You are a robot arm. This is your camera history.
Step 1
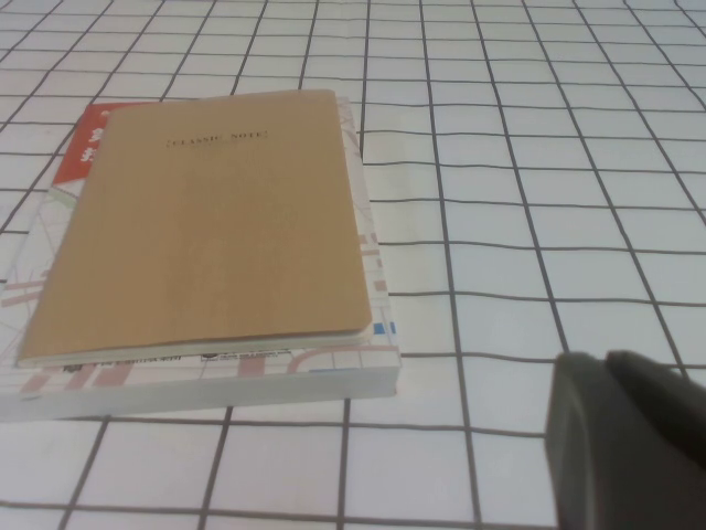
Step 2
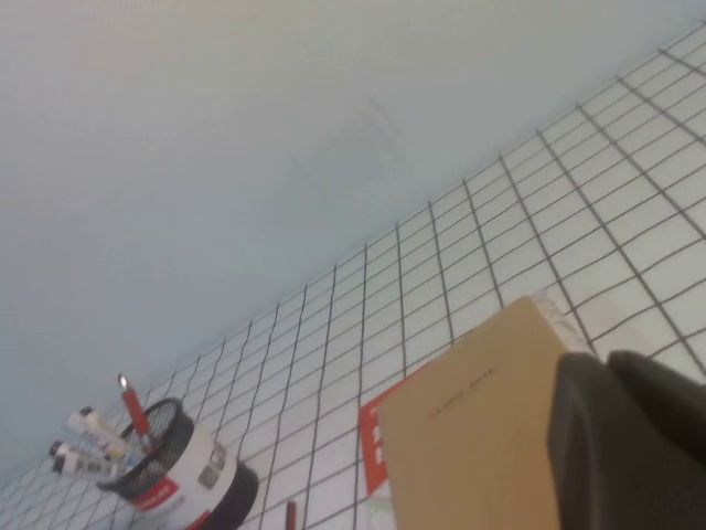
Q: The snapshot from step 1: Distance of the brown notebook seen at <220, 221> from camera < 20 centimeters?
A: no
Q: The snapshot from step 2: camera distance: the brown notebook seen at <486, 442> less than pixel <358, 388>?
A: yes
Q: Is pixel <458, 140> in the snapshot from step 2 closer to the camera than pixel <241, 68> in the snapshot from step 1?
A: no
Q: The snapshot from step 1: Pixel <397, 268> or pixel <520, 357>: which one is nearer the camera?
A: pixel <520, 357>
